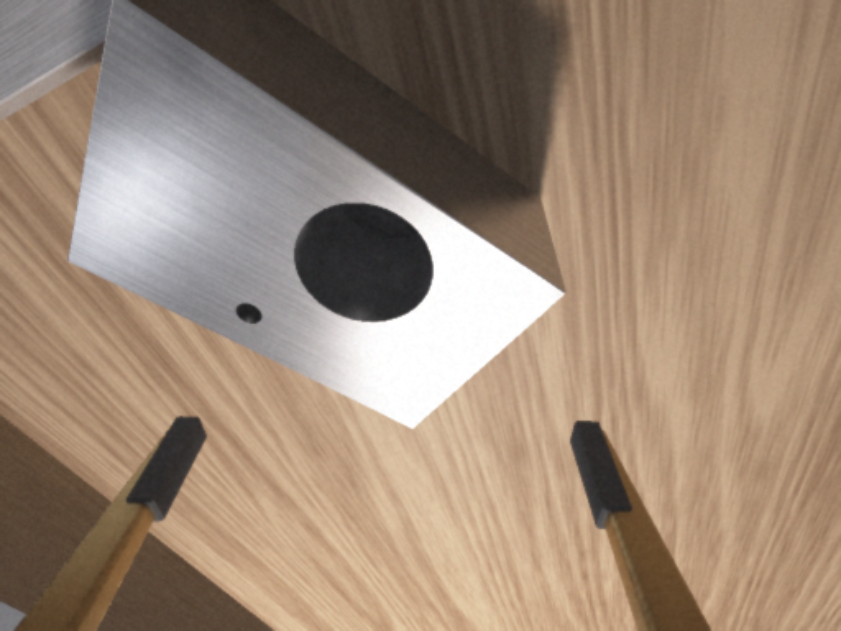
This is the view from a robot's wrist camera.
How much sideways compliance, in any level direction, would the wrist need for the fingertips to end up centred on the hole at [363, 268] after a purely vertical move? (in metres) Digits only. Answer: 0.016
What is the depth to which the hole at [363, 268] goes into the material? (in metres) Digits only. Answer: 0.057
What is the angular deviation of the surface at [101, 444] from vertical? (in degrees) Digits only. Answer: 90
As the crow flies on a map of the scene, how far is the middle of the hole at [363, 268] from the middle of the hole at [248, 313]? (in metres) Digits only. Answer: 0.046
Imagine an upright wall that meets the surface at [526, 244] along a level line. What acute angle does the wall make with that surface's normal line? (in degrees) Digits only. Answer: 90
